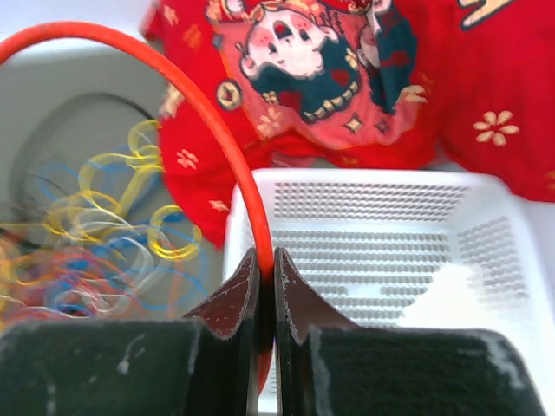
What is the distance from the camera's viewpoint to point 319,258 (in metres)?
0.483

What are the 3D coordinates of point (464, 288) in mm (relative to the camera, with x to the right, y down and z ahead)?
(257, 106, 463)

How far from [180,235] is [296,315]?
1.427 ft

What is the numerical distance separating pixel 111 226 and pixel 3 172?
0.195m

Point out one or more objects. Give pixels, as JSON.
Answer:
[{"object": "orange-red cable", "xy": [209, 113]}]

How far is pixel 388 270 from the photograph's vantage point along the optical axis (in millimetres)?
479

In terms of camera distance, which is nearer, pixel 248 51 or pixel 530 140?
pixel 530 140

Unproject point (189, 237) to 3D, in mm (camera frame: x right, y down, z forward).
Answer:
(-126, 39, 489)

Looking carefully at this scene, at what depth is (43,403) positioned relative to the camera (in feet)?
0.097

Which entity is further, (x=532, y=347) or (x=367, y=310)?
(x=367, y=310)

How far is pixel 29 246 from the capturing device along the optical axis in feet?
1.524

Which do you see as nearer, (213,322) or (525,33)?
(213,322)

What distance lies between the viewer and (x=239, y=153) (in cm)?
11.5

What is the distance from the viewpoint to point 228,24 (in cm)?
43.8

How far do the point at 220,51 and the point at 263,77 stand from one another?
0.066 m

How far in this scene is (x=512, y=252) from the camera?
0.406m

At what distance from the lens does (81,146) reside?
0.529 m

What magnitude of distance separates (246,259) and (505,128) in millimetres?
369
